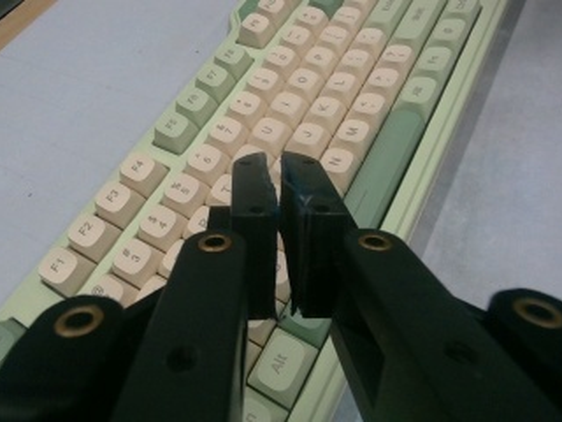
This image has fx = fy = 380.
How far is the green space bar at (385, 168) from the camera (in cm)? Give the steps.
Actual size ≈ 1.8 cm
Endpoints: (365, 158), (403, 177)
Size in pixels = sqrt((403 - 365)^2 + (177 - 158)^2) = 42 px
Depth = focal length * actual size / size in pixels = 380 * 1.8 / 42 = 16.3 cm
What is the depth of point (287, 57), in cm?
20.8
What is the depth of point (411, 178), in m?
0.168
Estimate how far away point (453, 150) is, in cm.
19.6
